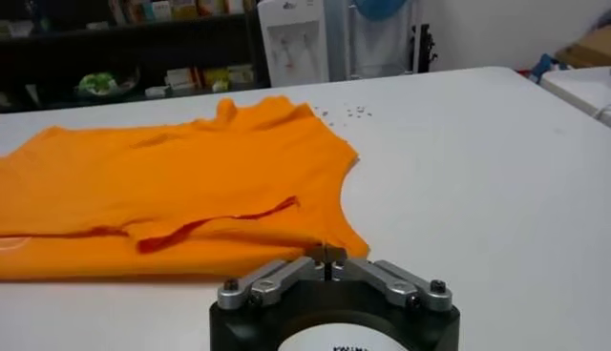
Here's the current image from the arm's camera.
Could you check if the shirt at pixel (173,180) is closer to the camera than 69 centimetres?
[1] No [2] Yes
2
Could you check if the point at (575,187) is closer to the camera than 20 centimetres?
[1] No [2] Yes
1
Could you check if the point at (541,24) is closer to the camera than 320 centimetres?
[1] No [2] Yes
2
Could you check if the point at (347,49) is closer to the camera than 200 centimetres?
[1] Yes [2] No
1
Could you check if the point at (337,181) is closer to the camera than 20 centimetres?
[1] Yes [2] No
2
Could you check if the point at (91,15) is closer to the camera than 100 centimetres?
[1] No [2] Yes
1
